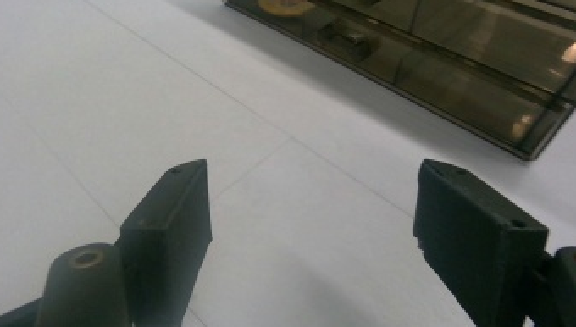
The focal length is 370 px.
the box at pixel (x=432, y=39) z distance from camera - 18 centimeters
farther of point (x=495, y=253) and point (x=358, y=277) - point (x=358, y=277)
nearer the camera, point (x=532, y=88) or point (x=321, y=314) - point (x=321, y=314)
